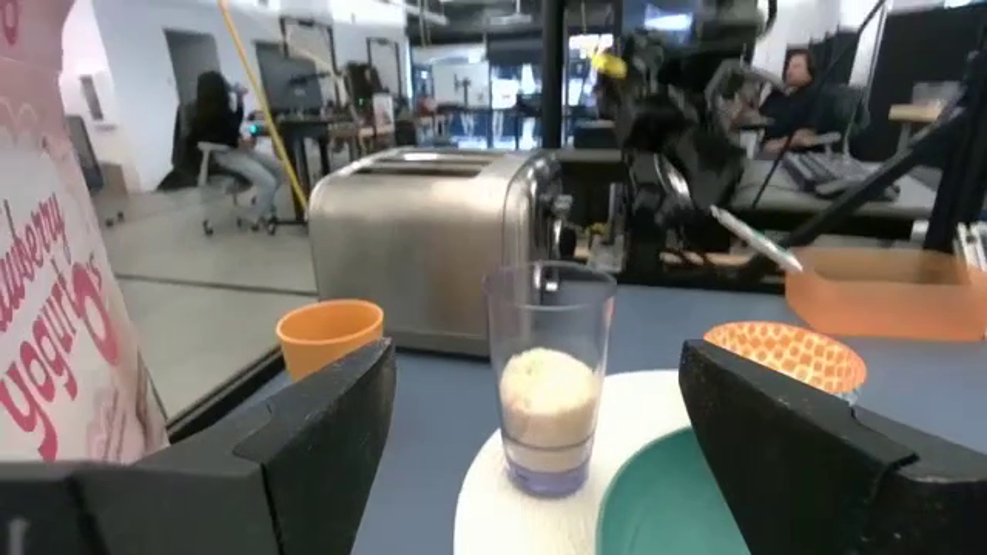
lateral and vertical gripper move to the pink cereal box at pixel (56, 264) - Left by 16.7 cm / up by 0.2 cm
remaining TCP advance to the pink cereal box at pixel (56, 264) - 7.0 cm
